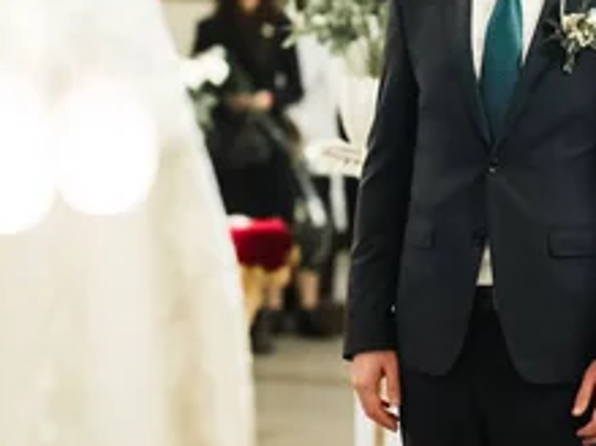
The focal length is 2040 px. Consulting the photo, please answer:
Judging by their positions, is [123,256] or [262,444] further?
[262,444]

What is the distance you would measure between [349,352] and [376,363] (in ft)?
0.20

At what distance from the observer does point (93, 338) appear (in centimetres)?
170

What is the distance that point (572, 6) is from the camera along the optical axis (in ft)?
10.1

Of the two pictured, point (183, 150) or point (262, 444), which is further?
point (262, 444)

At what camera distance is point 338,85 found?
16.1 feet

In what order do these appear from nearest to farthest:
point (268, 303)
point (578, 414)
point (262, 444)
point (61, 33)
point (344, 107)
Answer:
point (61, 33) → point (578, 414) → point (344, 107) → point (262, 444) → point (268, 303)

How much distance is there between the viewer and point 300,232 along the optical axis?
960cm

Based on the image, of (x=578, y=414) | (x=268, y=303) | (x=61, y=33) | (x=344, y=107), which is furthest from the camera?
(x=268, y=303)

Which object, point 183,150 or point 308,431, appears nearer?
point 183,150

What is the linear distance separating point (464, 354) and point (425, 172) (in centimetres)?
29

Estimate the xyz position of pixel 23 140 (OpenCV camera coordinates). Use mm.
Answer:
(-220, -67, 1662)

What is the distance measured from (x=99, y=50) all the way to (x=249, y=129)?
7.56 m

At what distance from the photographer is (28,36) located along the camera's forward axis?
1649 millimetres

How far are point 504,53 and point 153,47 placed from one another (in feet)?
4.85

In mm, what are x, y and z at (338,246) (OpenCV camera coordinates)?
(200, 113, 10025)

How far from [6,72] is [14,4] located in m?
0.05

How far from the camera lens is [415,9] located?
323 centimetres

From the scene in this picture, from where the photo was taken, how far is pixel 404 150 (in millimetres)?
3253

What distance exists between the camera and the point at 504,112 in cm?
309

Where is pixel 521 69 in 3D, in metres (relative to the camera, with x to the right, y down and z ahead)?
(0.34, -0.23, 3.09)

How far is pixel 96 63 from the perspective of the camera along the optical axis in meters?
1.67

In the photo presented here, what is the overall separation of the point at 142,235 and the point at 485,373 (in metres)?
1.46
